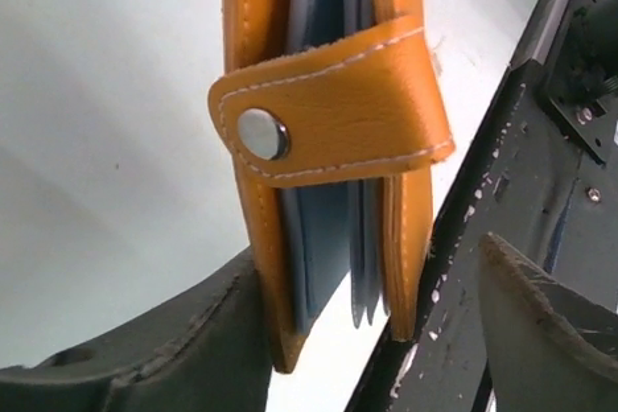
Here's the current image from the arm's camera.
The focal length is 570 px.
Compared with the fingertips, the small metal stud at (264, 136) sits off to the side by 1.7 centimeters left.
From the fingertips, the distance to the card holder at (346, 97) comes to 7.5 centimeters.
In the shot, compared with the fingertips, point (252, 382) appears lower.
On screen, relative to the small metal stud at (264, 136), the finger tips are lower.
